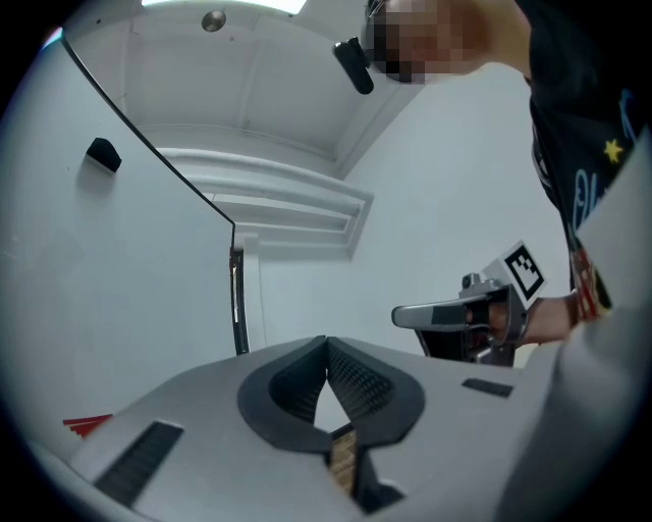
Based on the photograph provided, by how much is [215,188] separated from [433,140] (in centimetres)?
159.0

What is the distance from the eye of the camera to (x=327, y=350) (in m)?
0.101

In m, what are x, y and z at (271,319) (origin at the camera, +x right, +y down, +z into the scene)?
(-0.395, 0.434, 1.052)

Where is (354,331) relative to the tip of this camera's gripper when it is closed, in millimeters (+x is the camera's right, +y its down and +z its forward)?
(258, 612, 1233)

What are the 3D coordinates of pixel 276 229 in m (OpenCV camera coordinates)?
(-0.444, -0.279, 1.349)

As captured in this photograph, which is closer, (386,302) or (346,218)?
(386,302)

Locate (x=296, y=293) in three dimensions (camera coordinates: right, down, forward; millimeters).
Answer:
(-232, 267, 1226)

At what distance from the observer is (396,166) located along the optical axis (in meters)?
1.121

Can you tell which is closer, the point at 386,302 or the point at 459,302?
the point at 459,302

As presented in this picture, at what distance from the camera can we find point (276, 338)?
101.6cm

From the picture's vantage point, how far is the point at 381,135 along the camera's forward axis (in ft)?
4.141

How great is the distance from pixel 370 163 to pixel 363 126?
2.086 ft

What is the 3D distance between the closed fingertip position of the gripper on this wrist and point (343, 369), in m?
0.031

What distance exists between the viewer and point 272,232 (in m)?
1.316

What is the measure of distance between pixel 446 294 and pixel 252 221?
156.0 cm

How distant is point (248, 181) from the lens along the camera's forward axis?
958mm

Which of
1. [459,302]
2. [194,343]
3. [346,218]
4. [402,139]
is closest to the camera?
[459,302]

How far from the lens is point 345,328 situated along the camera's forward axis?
1.314 m

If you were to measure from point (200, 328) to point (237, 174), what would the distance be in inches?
39.19

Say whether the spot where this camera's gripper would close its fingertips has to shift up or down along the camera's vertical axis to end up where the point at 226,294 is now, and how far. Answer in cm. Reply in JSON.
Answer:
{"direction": "down", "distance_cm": 11.4}

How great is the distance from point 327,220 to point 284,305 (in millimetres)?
960

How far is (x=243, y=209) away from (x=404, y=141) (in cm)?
148.9

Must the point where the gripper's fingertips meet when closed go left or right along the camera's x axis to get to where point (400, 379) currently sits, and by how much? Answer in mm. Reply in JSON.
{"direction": "right", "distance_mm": 23}

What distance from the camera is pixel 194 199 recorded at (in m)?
0.539

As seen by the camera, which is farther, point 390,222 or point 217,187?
point 390,222

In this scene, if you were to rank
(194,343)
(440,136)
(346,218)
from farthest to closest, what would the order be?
(346,218), (440,136), (194,343)

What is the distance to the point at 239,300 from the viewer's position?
1200 millimetres
